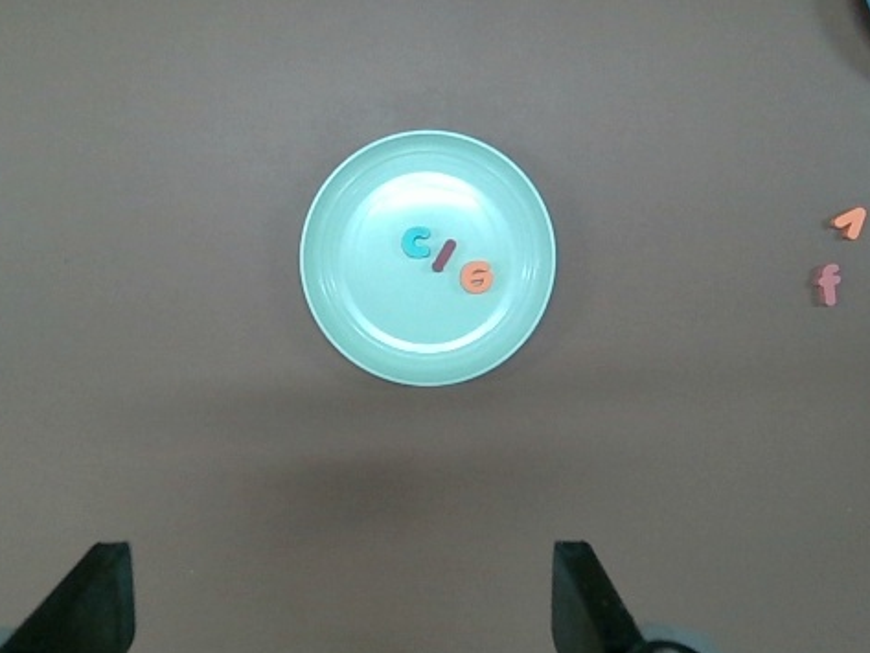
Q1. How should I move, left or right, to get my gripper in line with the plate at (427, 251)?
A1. Right, that's it.

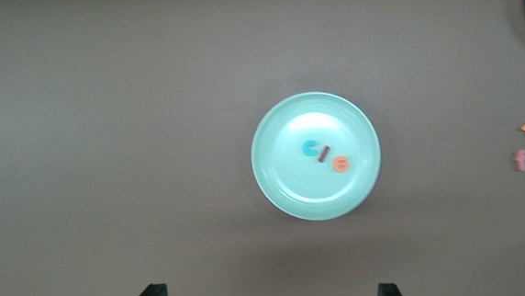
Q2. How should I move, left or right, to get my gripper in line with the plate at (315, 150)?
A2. Right, that's it.

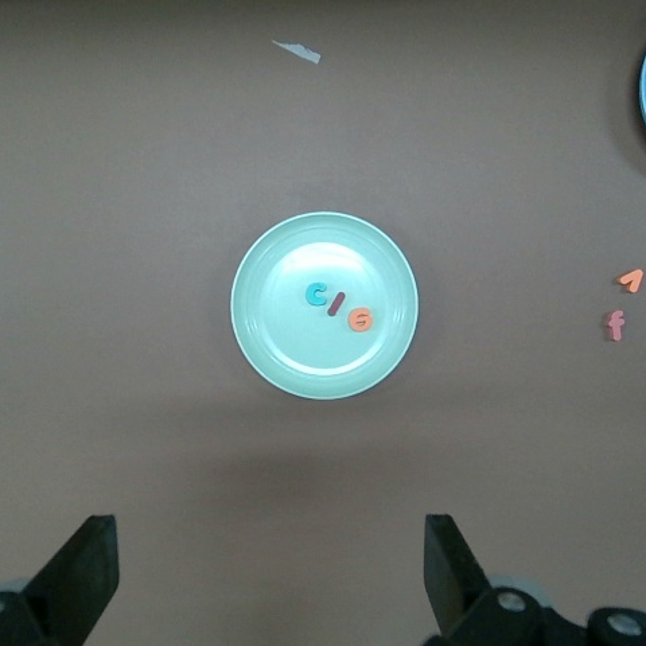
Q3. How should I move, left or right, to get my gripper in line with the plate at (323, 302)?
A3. Right, that's it.

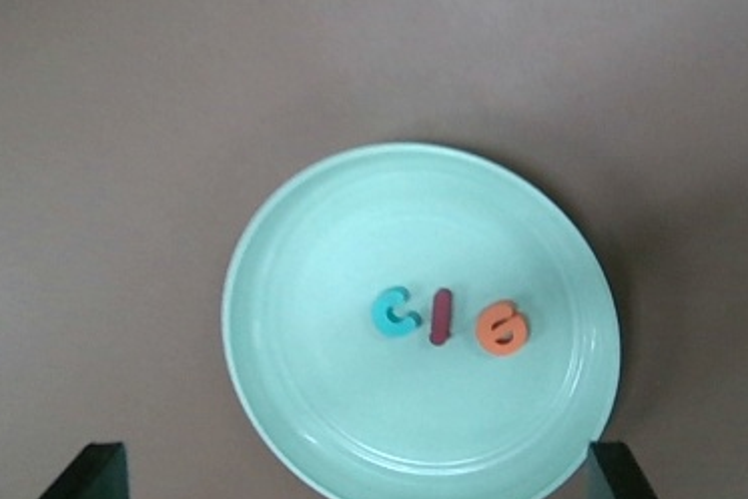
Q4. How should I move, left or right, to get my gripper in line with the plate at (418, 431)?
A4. Right, that's it.

